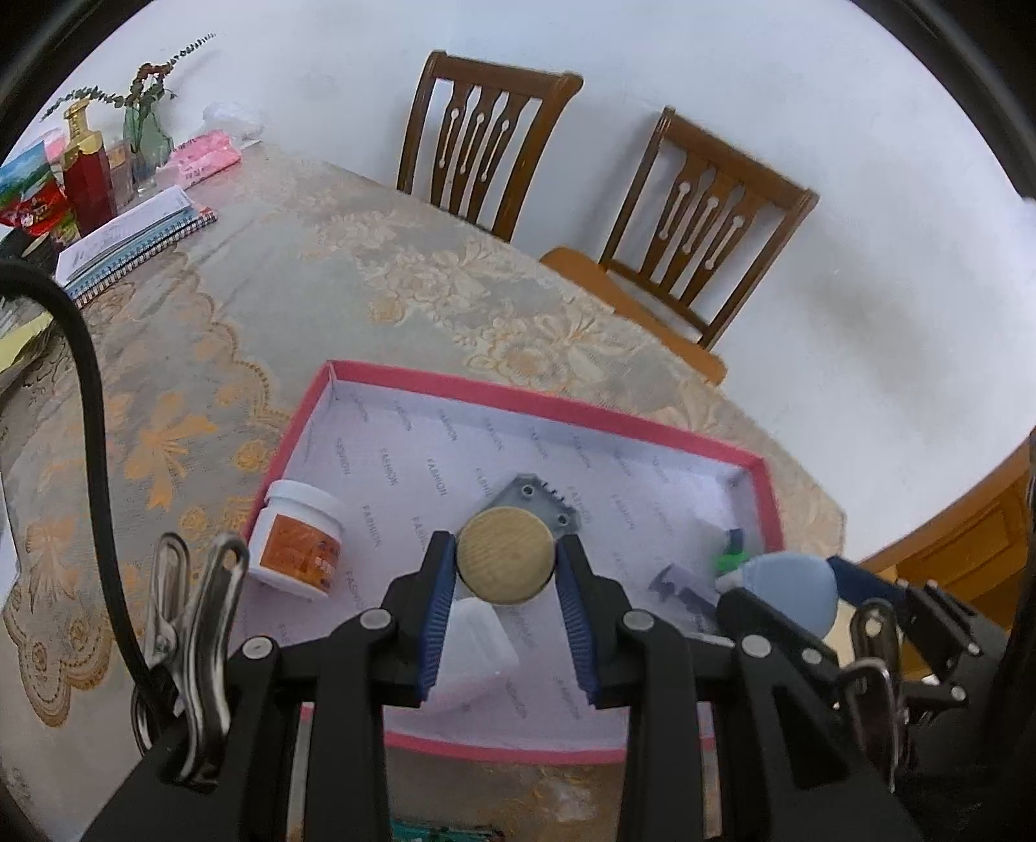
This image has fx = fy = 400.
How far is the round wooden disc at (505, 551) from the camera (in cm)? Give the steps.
True size ≈ 3.1 cm
Endpoints: (505, 506), (505, 604)
Size in the image = 604 - 506 = 98 px
Distance = focal length × true size / size in the image = 400 × 3.1 / 98 = 12.7 cm
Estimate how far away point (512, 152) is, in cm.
71.2
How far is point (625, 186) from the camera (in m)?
0.829
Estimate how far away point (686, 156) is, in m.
0.670
